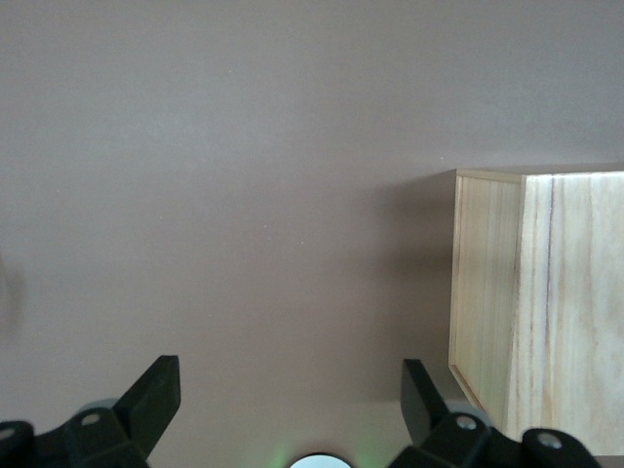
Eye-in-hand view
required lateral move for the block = right
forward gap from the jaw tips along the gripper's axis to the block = 259 mm
